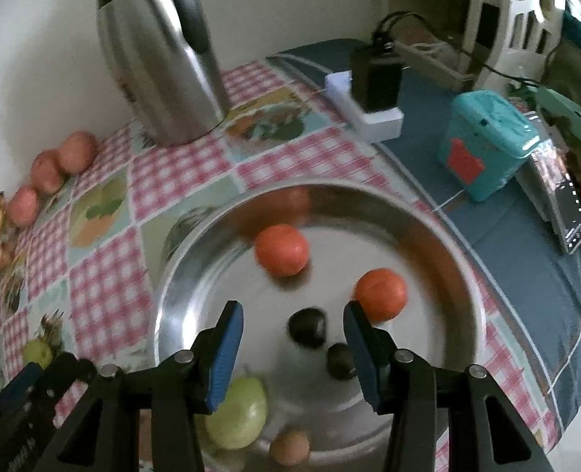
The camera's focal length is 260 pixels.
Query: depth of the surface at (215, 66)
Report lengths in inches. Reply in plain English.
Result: The depth of the surface at (215, 66) is 10.2 inches.
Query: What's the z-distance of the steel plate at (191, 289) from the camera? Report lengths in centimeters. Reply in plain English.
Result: The steel plate at (191, 289) lies at roughly 18.9 centimeters from the camera.
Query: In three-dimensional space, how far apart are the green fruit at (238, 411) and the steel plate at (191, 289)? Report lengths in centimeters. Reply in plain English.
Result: The distance from the green fruit at (238, 411) to the steel plate at (191, 289) is 10.0 centimeters.
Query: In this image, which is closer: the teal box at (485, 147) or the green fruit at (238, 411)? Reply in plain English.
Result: From the camera's viewpoint, the closer of the teal box at (485, 147) and the green fruit at (238, 411) is the green fruit.
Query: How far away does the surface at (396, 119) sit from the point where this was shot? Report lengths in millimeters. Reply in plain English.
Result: The surface at (396, 119) lies at roughly 236 millimeters from the camera.
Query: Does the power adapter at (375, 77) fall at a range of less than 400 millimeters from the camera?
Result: Yes.
